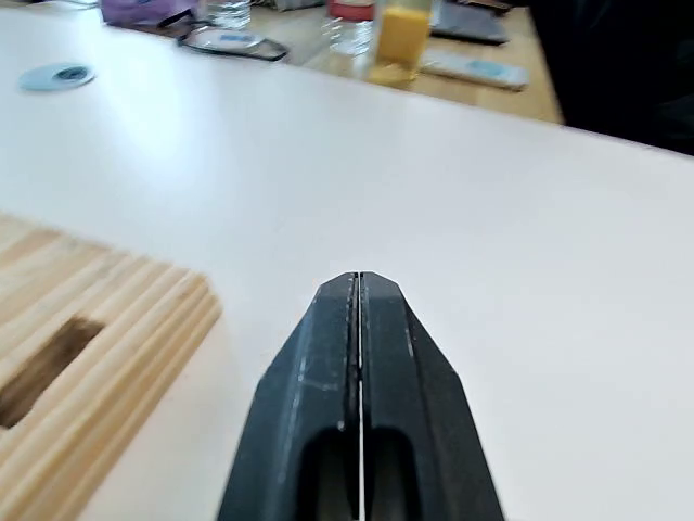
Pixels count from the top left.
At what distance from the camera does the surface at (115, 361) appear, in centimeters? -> Approximately 10.7 cm.
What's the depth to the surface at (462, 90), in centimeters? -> Approximately 40.1 cm.
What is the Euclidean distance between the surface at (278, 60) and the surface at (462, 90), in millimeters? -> Approximately 222 mm.
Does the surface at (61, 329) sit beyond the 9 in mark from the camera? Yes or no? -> No.
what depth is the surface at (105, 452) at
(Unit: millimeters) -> Approximately 105 mm.
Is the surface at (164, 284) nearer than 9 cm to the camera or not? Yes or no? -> No.
